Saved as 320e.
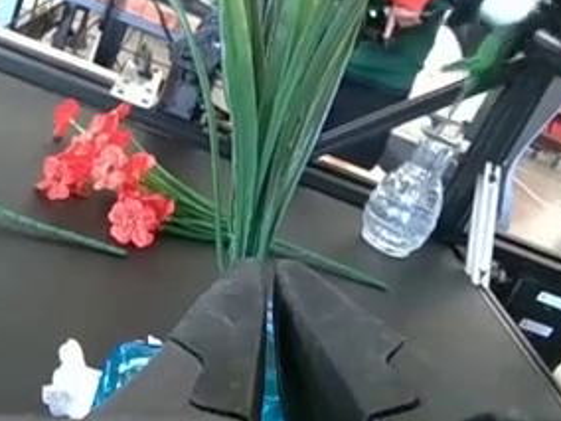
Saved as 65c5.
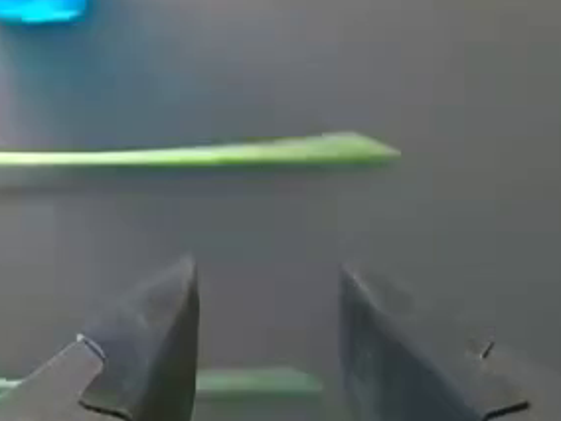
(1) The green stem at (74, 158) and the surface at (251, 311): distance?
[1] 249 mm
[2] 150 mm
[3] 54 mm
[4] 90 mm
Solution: 4
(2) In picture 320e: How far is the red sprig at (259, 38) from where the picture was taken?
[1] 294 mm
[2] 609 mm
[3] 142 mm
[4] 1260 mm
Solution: 3
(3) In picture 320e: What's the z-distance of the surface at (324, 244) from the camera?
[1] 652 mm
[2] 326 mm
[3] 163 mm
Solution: 1
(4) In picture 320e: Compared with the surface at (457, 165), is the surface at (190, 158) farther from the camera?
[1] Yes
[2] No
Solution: 2
